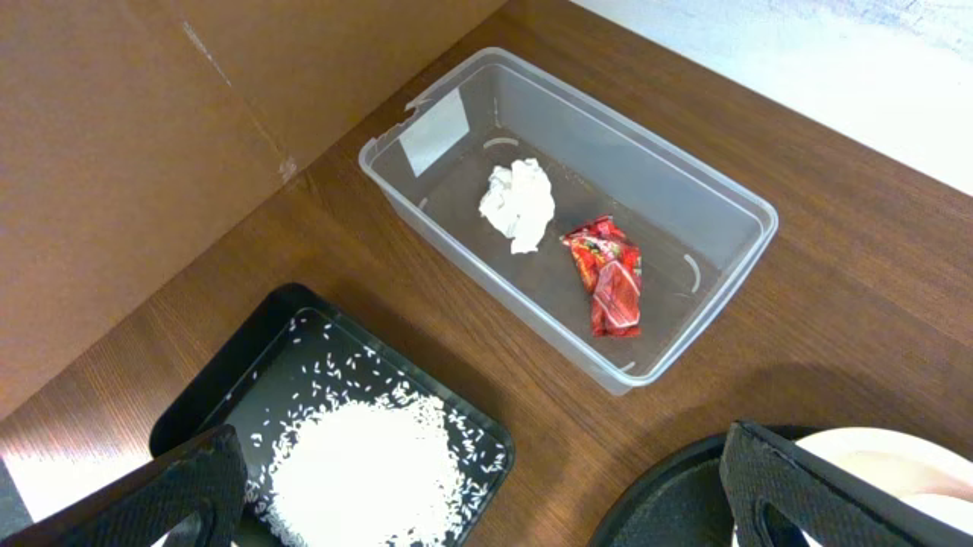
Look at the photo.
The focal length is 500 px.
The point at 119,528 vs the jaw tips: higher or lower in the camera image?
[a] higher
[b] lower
b
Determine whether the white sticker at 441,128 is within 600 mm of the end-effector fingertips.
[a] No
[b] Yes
b
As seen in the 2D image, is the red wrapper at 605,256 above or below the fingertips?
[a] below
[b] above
b
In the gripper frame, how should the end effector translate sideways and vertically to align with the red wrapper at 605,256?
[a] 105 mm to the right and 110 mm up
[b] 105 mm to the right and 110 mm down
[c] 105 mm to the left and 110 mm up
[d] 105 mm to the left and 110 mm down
b
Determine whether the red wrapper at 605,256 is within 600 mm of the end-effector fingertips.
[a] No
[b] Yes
b
